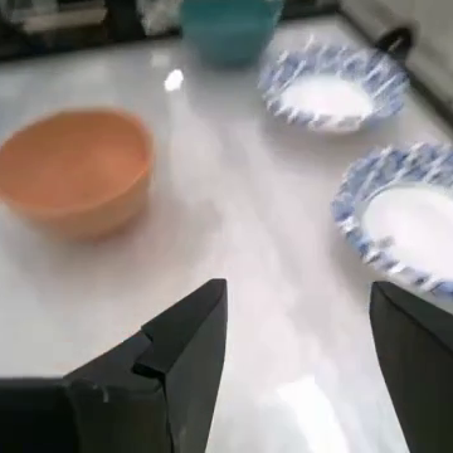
sideways move needed to align with the orange bowl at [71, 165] (centimetres)? Reply in plain English.
Answer: For the orange bowl: 21.3 cm to the left.
Is the orange bowl still farther away than 42 cm along the line the tool tip is pointing?
Answer: no
